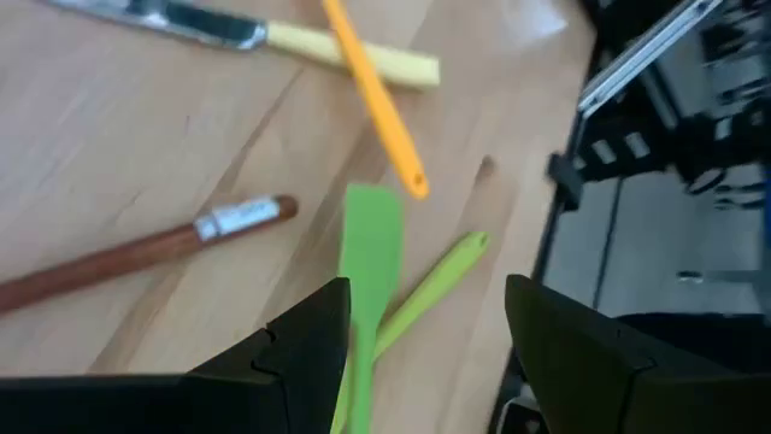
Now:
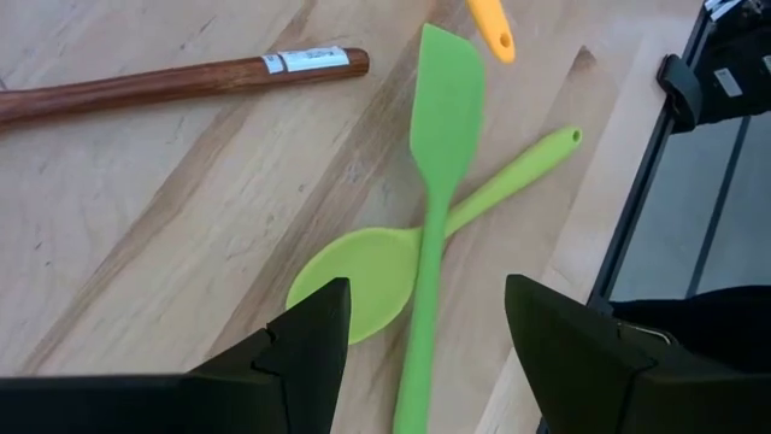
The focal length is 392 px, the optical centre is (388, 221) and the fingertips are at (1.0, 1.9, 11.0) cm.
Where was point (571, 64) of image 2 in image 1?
[476, 175]
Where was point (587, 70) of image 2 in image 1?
[490, 176]
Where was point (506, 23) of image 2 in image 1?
[419, 164]
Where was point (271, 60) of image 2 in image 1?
[204, 226]
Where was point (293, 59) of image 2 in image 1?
[226, 220]
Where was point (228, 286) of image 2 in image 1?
out of view
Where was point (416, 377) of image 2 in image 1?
out of view
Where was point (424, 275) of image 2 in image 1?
[357, 401]
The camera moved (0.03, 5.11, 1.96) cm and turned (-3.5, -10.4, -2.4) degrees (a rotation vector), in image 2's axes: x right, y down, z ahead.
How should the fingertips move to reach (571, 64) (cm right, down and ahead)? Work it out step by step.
In image 1: (476, 175)
Lens distortion: small
With the camera's turn undone = (476, 175) rotated by (3.5, 10.4, 2.4) degrees = (559, 152)
Disparity in y = 152 - 64 = 88 px
Pixels from centre = 152 - 221 = -69 px
Depth = (focal length * move down - pixels from centre * move ahead) / disparity = (392 * 5.11 - (-69) * 1.96) / 88 = (2003.12 - (-135.24)) / 88 = 2138.36 / 88 = 24.3 cm
Right of the camera ≈ 11.5 cm
Down from the camera ≈ -9.8 cm
Offset = (right, down, depth) - fingertips = (11.5, -9.8, 24.3) - (1.0, 1.9, 11.0) = (10.5, -11.7, 13.3) cm
Between the fingers? no
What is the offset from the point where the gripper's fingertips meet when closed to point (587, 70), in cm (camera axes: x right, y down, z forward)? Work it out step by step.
In image 1: (490, 176)
Lens distortion: small
With the camera's turn undone = (490, 176) rotated by (3.5, 10.4, 2.4) degrees = (575, 154)
Disparity in y = 154 - 70 = 84 px
Pixels from centre = 154 - 221 = -67 px
Depth = (focal length * move down - pixels from centre * move ahead) / disparity = (392 * 5.11 - (-67) * 1.96) / 84 = (2003.12 - (-131.32)) / 84 = 2134.44 / 84 = 25.4 cm
Right of the camera ≈ 13.0 cm
Down from the camera ≈ -9.9 cm
Offset = (right, down, depth) - fingertips = (13.0, -9.9, 25.4) - (1.0, 1.9, 11.0) = (12.0, -11.8, 14.4) cm
Between the fingers? no
